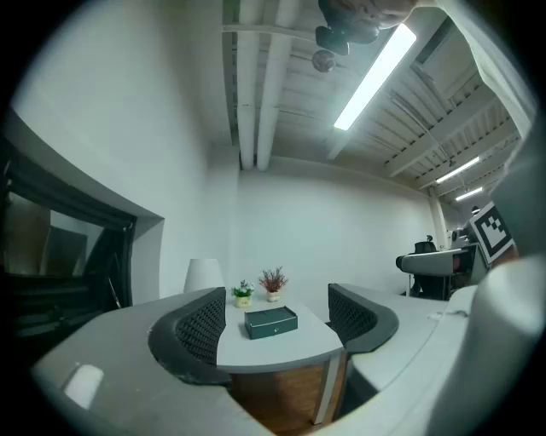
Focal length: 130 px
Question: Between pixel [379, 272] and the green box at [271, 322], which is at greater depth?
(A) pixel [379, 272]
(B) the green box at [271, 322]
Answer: A

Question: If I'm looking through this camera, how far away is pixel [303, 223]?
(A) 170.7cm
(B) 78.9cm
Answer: A

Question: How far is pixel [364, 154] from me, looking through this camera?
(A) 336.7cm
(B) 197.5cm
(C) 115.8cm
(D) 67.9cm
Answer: B

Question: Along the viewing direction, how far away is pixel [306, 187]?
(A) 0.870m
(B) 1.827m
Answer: B

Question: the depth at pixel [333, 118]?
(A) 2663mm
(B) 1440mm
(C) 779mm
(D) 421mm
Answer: B

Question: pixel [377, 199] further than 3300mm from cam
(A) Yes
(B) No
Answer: B

